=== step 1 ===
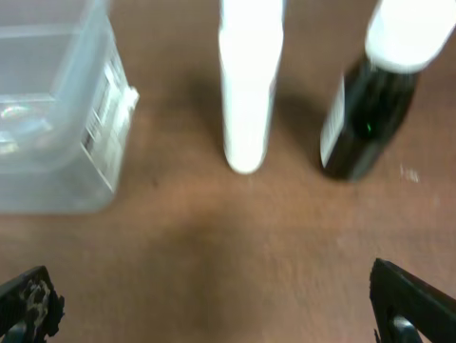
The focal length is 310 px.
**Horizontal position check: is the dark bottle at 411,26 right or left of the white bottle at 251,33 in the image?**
Right.

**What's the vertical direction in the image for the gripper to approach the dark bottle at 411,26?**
Up.

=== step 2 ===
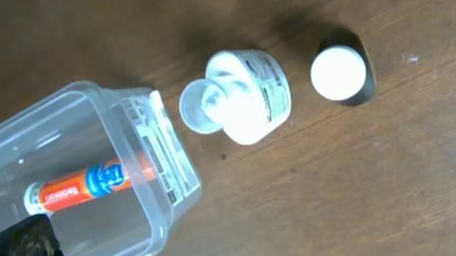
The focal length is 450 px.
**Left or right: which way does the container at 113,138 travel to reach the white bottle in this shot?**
Right.

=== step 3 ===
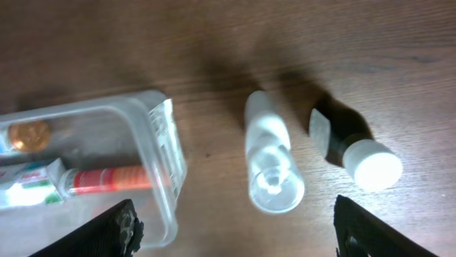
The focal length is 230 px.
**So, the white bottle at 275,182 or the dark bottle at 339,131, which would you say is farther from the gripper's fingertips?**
The dark bottle.

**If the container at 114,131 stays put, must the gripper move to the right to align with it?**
No.

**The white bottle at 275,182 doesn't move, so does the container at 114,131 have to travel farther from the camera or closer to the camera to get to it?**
Closer.

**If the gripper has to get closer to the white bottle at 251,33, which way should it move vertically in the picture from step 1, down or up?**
Up.

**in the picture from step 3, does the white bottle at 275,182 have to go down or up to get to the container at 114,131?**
Up.

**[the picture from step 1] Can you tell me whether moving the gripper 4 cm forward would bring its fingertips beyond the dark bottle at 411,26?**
No.

